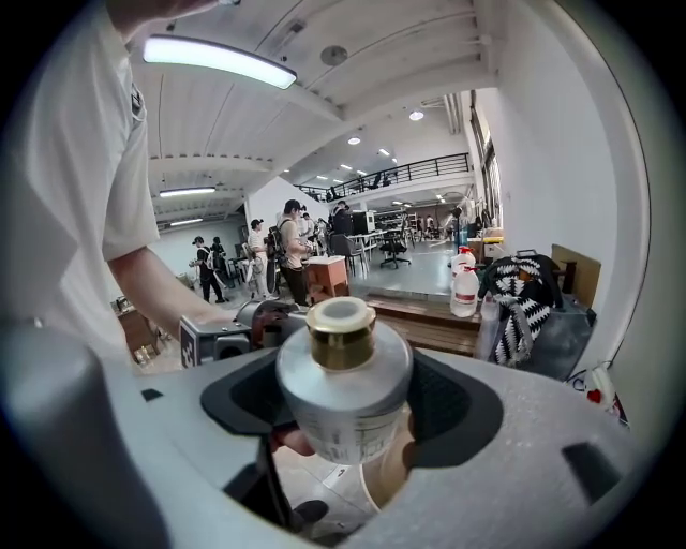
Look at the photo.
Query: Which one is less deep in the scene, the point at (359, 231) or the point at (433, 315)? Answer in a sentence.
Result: The point at (433, 315) is nearer the lens.
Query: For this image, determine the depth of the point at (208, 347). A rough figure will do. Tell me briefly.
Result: About 0.1 m.
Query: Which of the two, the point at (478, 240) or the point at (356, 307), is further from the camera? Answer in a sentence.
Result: The point at (478, 240) is the more distant one.
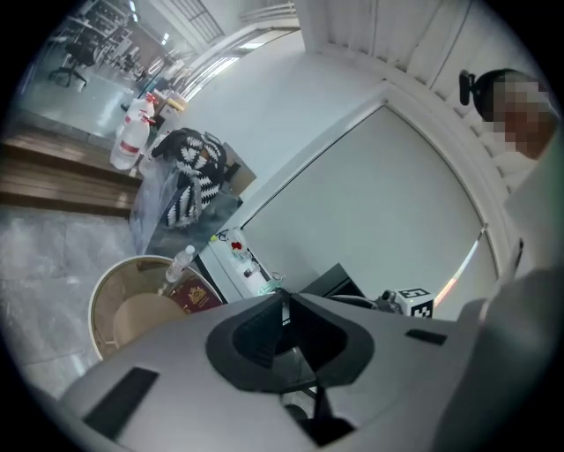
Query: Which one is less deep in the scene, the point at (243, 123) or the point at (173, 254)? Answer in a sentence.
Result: The point at (173, 254) is nearer the lens.
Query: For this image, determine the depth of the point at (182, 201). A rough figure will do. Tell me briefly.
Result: About 0.6 m.
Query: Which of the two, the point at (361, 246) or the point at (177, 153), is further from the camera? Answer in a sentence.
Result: The point at (361, 246) is the more distant one.
